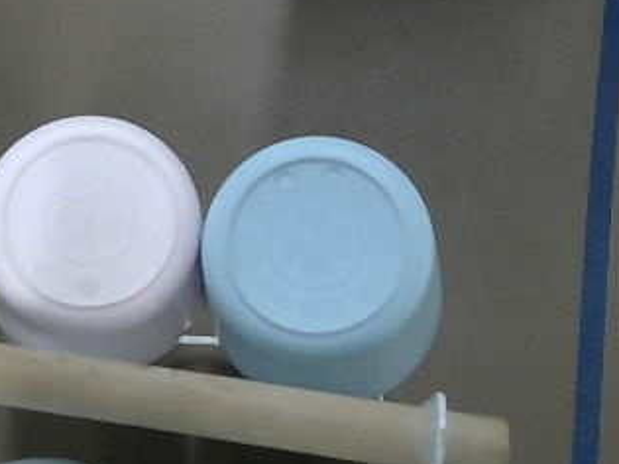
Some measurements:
Q1. Which is nearest the camera out of the point at (x=562, y=63) and the pale wooden rod at (x=75, y=396)? Answer in JSON.
A1. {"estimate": "pale wooden rod at (x=75, y=396)"}

Q2. Checking: how far is the pink cup at (x=91, y=231) from the blue cup at (x=321, y=258) (meters)? Round it. Answer in JSON.
A2. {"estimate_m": 0.06}

Q3. How far is the pale wooden rod at (x=75, y=396) from the point at (x=169, y=244) (meters)? Round it. Answer in JSON.
A3. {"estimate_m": 0.05}

Q4. So how far is the point at (x=545, y=445) from the point at (x=6, y=276) (meters)? Round it. Answer in JSON.
A4. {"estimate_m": 0.24}

Q5. What's the z-distance of the point at (x=169, y=244) from the camera (meters)? Round it. Answer in JSON.
A5. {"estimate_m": 0.23}

Q6. Where along the depth axis is the blue cup at (x=321, y=258), counting from the camera (meters)? Round it. Answer in JSON.
A6. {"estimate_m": 0.23}

Q7. Along the viewing direction, how far away is the pink cup at (x=91, y=231) (meters)? Round it. Answer in JSON.
A7. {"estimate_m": 0.23}

